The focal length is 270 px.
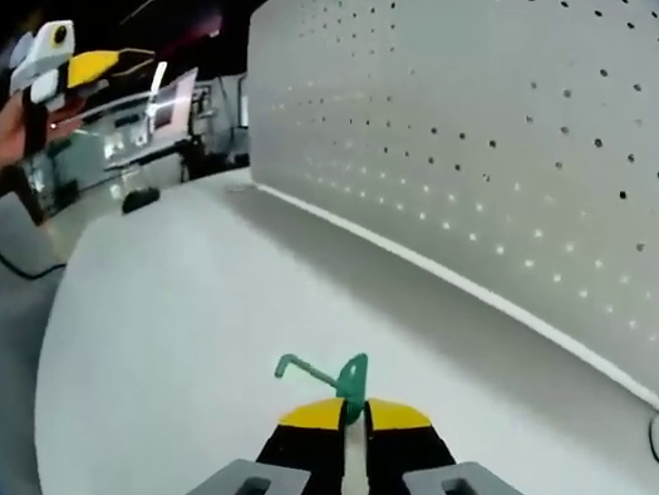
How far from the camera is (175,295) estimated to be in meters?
0.209

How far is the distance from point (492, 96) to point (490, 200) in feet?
0.267

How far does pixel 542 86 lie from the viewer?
108mm

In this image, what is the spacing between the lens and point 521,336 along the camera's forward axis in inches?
6.15

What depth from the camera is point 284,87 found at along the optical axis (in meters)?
0.337

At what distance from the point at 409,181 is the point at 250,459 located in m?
0.239

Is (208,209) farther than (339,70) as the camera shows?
Yes

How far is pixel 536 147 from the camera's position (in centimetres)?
13.0

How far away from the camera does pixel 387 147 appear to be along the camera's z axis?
0.777 ft

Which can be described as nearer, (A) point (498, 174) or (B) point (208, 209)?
(A) point (498, 174)

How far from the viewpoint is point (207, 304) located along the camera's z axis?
0.199 meters

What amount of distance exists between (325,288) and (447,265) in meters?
0.111

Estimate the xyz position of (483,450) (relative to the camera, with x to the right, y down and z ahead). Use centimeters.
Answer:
(7.7, 10.2, 8.8)

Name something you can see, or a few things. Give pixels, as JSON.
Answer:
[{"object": "green hook assembly", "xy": [348, 380]}]

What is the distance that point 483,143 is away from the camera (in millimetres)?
162

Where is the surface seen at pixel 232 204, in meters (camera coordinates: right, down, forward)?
(-0.162, -0.075, 0.423)

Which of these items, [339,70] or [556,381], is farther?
[339,70]

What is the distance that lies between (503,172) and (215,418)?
0.244 meters
